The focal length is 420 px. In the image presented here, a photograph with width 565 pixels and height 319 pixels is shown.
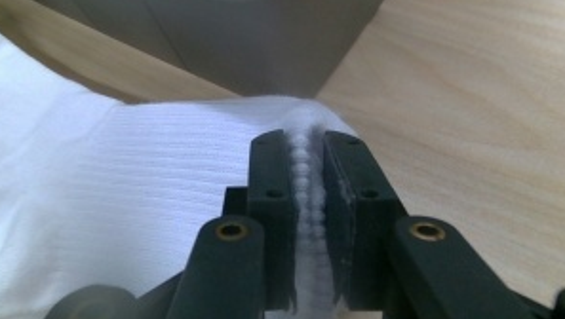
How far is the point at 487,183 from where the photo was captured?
14.4cm

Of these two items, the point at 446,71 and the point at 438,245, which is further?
the point at 446,71

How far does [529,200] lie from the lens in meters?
0.139

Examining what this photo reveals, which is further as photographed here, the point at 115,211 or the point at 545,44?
the point at 545,44

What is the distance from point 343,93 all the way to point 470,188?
5.9 centimetres

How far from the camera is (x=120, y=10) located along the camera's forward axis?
160mm

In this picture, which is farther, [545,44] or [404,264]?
[545,44]

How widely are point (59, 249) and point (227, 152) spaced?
0.063 m

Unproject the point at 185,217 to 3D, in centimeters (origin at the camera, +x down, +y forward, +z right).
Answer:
(1.8, 13.2, -3.1)

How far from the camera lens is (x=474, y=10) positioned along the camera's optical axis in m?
0.178

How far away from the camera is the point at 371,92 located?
6.58 inches

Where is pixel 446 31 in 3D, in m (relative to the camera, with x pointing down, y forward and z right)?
(-0.055, 0.175, 0.069)

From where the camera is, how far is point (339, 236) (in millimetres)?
84

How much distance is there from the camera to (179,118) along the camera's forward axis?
0.483 feet

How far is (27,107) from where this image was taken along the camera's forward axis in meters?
0.173

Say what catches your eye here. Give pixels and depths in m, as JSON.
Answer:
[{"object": "sock", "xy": [101, 177], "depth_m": 0.143}]

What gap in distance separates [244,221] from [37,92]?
0.152m

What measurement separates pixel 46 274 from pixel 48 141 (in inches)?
2.25
